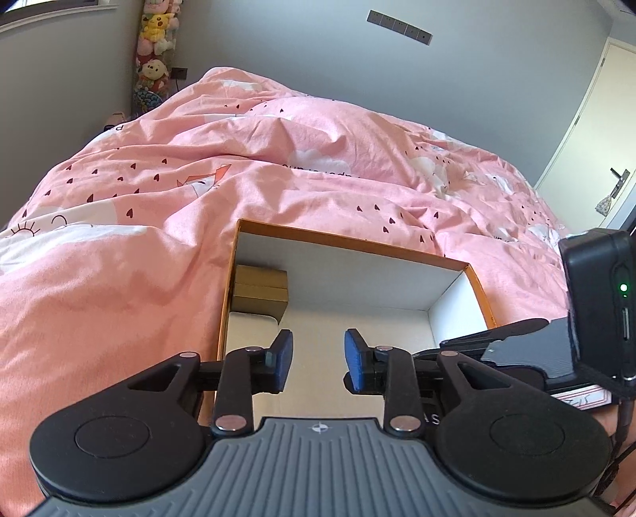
> Compute the depth of the pink duvet @ (199, 191) in camera coordinates. Answer in centimeters. Reply in plain English.
In camera coordinates, the pink duvet @ (199, 191) has a depth of 42.9 centimeters.
> Locate an orange box with one point.
(350, 241)
> What's the camera depth reading for pixel (419, 307)? Answer in centimeters. Reply in plain English.
The camera is separated from pixel (419, 307) by 43.0 centimeters.
> Give the pixel coordinates of a brown box.
(260, 292)
> In this picture, how far from the camera is pixel (427, 279)? Answer in centimeters. Reply in plain English.
Pixel (427, 279) has a depth from the camera of 37.9 centimeters.
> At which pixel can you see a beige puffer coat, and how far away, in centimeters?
The camera can't see the beige puffer coat from here.
